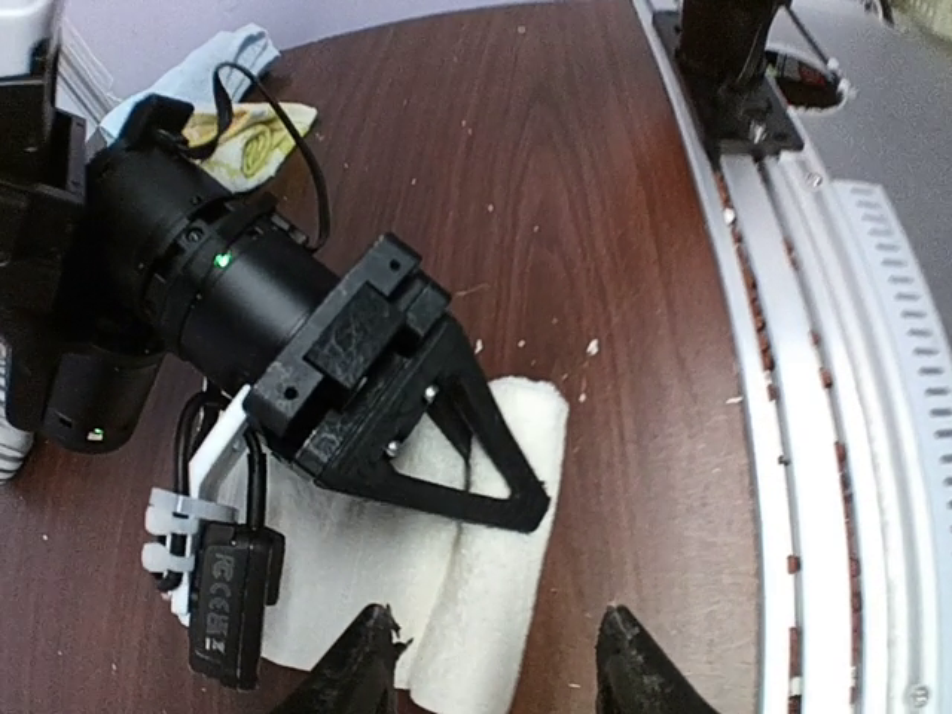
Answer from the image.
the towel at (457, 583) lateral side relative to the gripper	Left
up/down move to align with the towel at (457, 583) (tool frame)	6 cm down
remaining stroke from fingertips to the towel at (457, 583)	6 cm
